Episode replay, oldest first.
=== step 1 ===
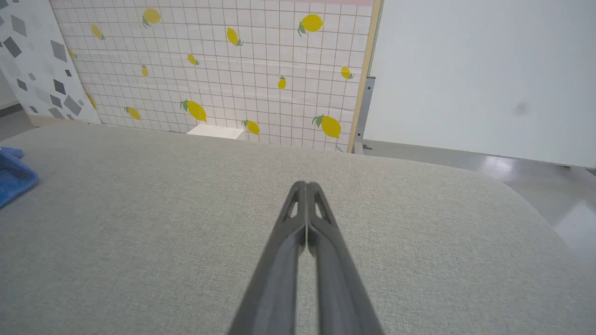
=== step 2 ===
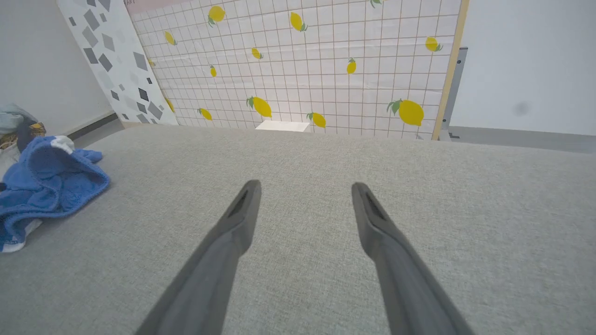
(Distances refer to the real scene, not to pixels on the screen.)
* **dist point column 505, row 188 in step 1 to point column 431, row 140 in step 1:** 71.6 cm.
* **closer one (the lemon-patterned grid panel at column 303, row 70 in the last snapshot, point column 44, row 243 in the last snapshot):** Point column 44, row 243 in the last snapshot.
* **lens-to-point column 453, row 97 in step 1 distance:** 94.4 cm.
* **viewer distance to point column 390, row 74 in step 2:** 73.1 cm.
